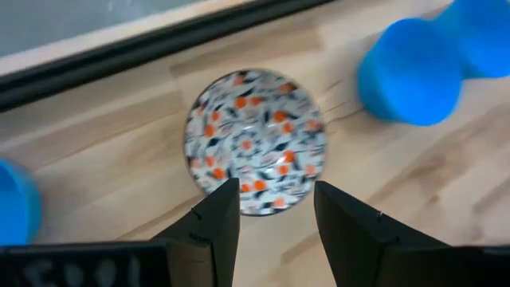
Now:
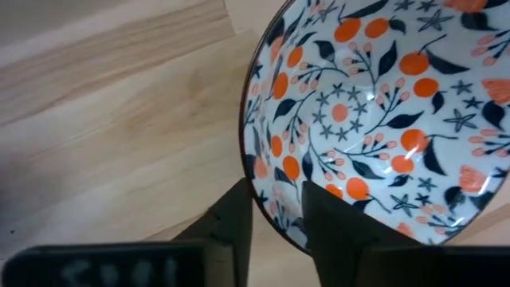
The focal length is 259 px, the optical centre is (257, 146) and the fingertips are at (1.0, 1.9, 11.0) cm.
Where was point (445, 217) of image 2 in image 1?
[299, 189]
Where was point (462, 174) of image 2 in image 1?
[307, 168]
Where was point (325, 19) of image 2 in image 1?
[226, 98]
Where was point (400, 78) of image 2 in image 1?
[275, 124]
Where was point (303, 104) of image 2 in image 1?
[224, 141]
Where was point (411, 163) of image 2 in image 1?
[288, 168]
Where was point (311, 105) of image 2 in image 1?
[229, 141]
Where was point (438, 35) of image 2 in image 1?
[282, 102]
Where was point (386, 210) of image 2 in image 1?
[274, 193]
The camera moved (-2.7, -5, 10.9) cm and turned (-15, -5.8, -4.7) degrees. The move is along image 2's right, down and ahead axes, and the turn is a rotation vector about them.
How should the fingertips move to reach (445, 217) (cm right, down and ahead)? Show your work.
Same point in image 1: (299, 189)
Lens distortion: small
Corrected for the turn = (299, 189) rotated by (15, 5.8, 4.7) degrees = (325, 125)
Disparity in x = 325 - 445 = -120 px
Pixels from centre = 325 - 257 = 68 px
Depth = (focal length × move right - pixels from centre × move ahead) / disparity = (259 × (-2.7) - 68 × 10.9) / (-120) = (-699.3 - 741.2) / (-120) = -1440.5 / (-120) = 12.0 cm
Right of the camera = (x - centre x) × depth / focal length = (445 - 257) × 12.0 / 259 = 8.7 cm
Down from the camera = (y - centre y) × depth / focal length = (217 - 146) × 12.0 / 259 = 3.3 cm
Offset = (right, down, depth) - fingertips = (8.7, 3.3, 12.0) - (1.0, 1.9, 11.0) = (7.7, 1.4, 1.0) cm
Between the fingers? no
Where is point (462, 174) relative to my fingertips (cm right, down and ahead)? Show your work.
Same point in image 1: (307, 168)
Lens distortion: small
Corrected for the turn = (307, 168) rotated by (15, 5.8, 4.7) degrees = (336, 105)
Disparity in x = 336 - 462 = -126 px
Pixels from centre = 336 - 257 = 79 px
Depth = (focal length × move right - pixels from centre × move ahead) / disparity = (259 × (-2.7) - 79 × 10.9) / (-126) = (-699.3 - 861.1) / (-126) = -1560.4 / (-126) = 12.4 cm
Right of the camera ≈ 10.0 cm
Down from the camera ≈ 1.4 cm
Offset = (right, down, depth) - fingertips = (10.0, 1.4, 12.4) - (1.0, 1.9, 11.0) = (9.0, -0.5, 1.4) cm
Between the fingers? no
